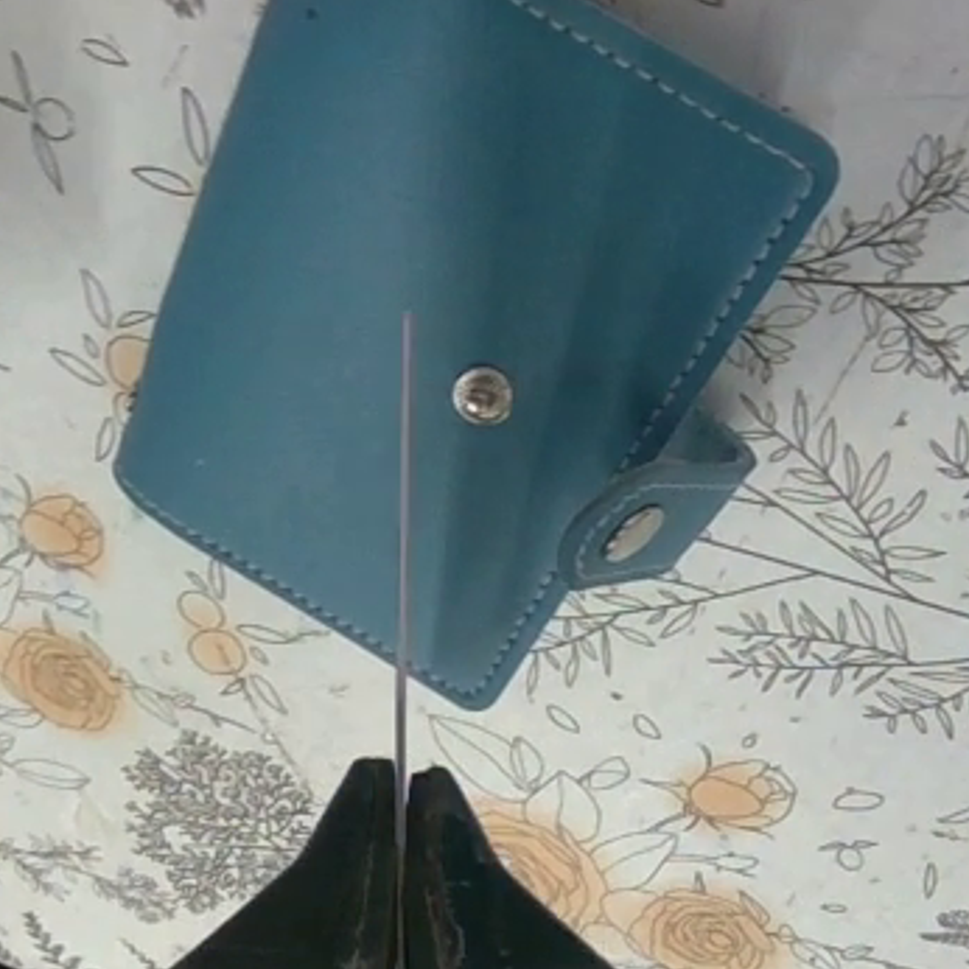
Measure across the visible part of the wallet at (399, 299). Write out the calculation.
Actual span ≈ 7.8 cm
Opposite edges: (191, 226), (695, 404)
Apparent span = sqrt((695 - 191)^2 + (404 - 226)^2) = 535 px
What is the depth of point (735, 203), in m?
0.15
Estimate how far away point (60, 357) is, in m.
0.22
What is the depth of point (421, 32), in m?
0.15
